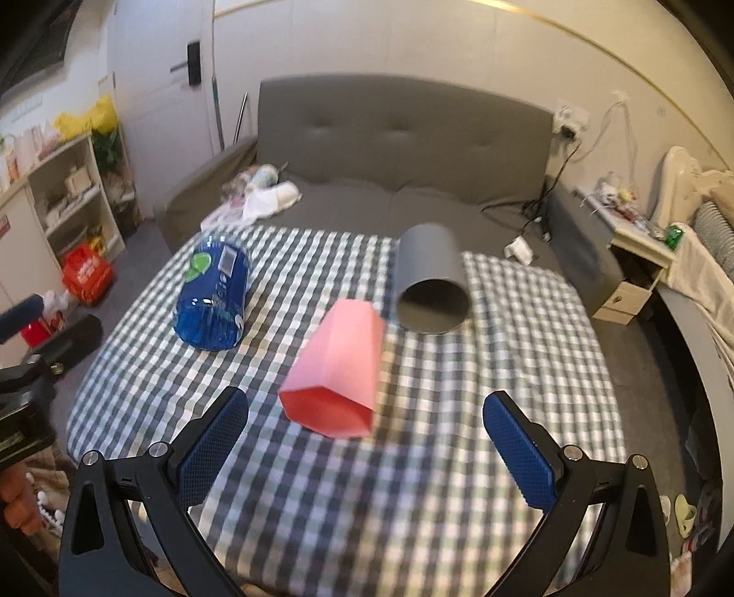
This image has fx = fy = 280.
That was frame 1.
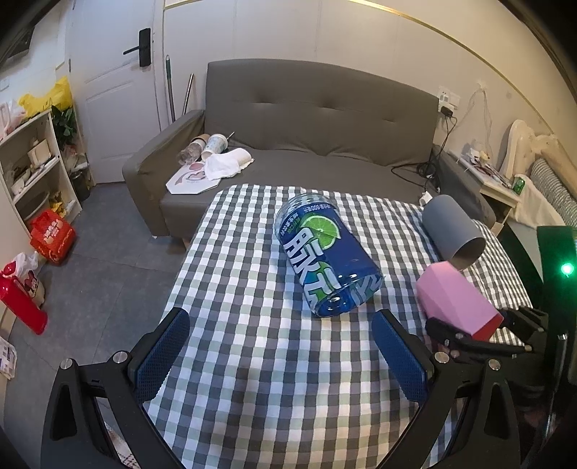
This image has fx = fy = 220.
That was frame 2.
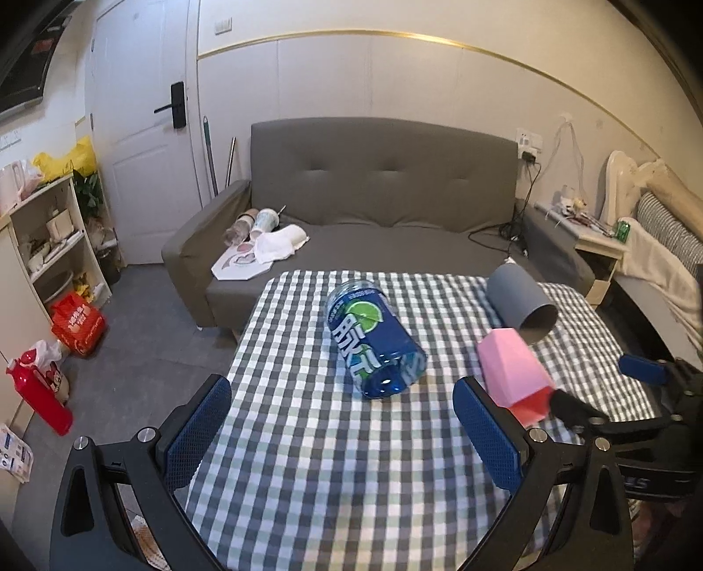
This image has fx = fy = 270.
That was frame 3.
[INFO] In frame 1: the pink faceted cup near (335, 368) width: 57 mm
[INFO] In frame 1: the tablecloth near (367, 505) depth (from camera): 160 mm
